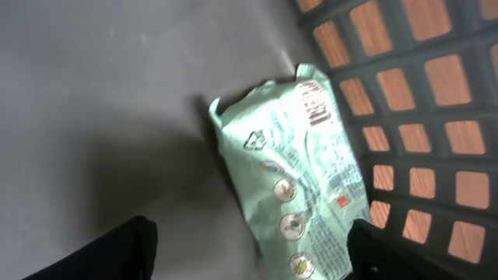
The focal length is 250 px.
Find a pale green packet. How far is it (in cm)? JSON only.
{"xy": [285, 152], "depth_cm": 12.8}
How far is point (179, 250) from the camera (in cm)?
12.6
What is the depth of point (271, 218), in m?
0.131
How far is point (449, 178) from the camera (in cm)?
13.8
